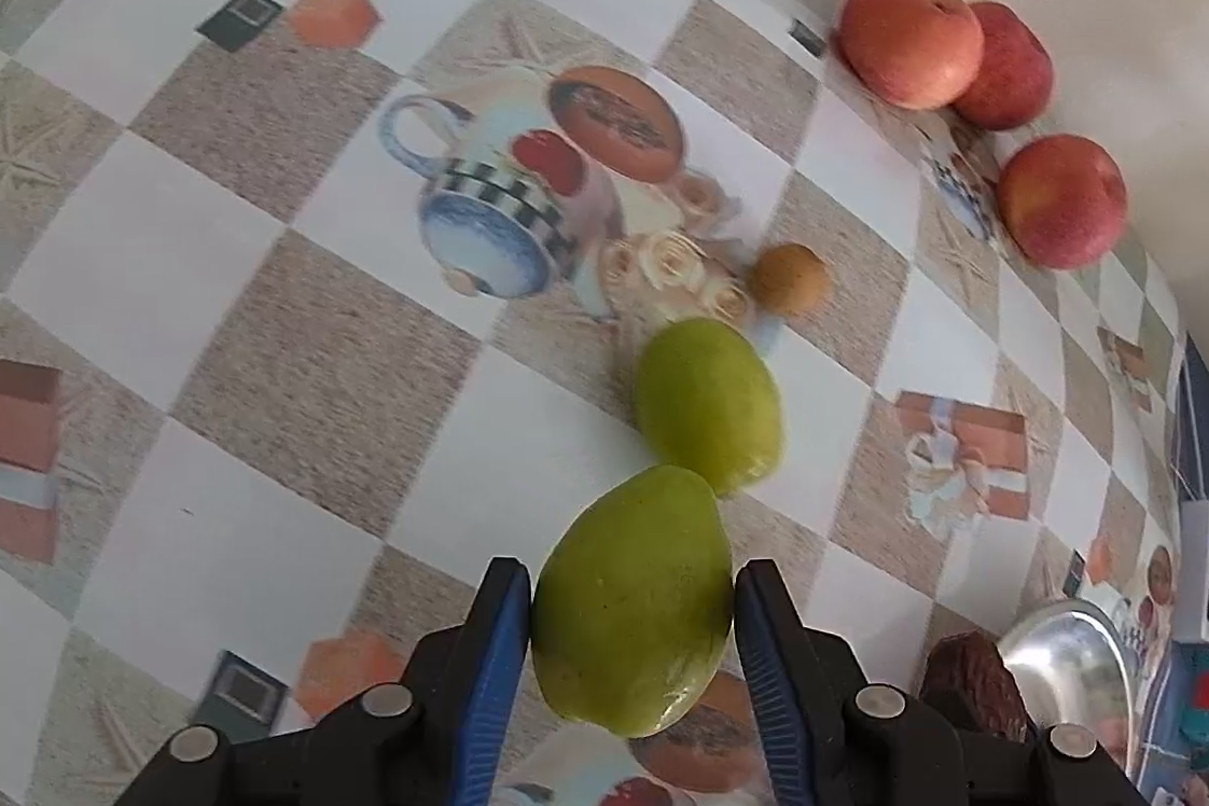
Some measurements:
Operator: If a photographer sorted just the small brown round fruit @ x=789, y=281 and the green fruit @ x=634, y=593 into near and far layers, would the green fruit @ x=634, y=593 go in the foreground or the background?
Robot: the foreground
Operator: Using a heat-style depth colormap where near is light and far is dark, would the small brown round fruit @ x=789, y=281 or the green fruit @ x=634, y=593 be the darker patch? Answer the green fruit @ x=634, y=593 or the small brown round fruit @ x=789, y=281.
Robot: the small brown round fruit
